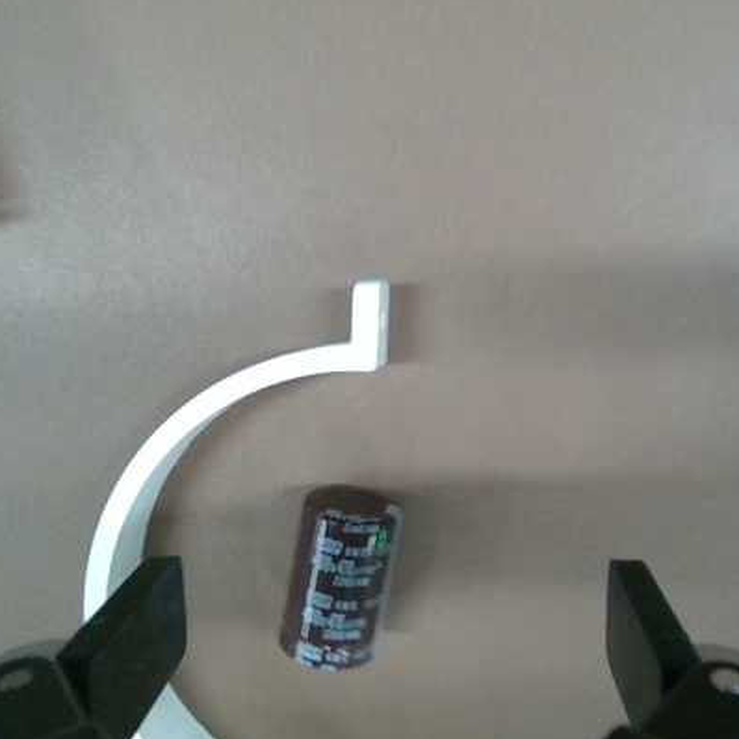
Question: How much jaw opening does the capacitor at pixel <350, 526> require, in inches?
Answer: 1.2

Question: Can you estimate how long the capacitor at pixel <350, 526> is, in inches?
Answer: 2.1

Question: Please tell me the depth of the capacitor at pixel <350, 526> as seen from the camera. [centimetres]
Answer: 20.7

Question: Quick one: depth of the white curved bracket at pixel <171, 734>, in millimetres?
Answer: 226

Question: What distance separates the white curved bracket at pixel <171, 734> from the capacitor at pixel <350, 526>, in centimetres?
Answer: 9.5

